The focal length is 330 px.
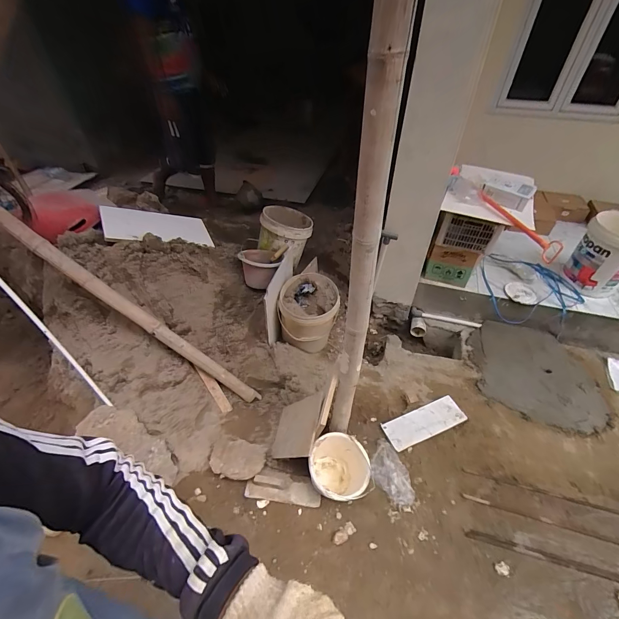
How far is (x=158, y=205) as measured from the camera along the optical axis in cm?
200.4

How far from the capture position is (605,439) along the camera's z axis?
161.2cm

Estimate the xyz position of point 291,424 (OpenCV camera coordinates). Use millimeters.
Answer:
(-81, 509, 1452)

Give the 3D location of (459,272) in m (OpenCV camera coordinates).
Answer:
(0.915, -0.225, 1.999)

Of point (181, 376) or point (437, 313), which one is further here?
point (437, 313)

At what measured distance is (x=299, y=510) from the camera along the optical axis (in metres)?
1.370

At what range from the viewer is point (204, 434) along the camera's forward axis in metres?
1.568

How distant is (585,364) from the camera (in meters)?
1.949

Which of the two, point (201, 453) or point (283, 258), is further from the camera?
point (283, 258)

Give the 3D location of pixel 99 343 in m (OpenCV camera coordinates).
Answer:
(-1.004, 0.161, 1.571)

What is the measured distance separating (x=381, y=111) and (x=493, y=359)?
1.815 metres

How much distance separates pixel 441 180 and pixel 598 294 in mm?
1276

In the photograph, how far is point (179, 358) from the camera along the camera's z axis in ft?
5.302

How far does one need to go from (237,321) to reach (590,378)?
80.31 inches

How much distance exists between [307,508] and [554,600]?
916mm

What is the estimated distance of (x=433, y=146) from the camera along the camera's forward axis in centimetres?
141.3

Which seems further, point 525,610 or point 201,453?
point 201,453

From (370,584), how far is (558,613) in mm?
633

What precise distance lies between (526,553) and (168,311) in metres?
1.800

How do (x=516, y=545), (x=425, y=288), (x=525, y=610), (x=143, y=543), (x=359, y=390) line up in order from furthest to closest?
(x=425, y=288) → (x=359, y=390) → (x=516, y=545) → (x=525, y=610) → (x=143, y=543)

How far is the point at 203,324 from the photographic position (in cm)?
168.3

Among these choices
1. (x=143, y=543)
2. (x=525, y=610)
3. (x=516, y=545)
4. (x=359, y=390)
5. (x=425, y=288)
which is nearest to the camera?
(x=143, y=543)

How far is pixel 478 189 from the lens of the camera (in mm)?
1769
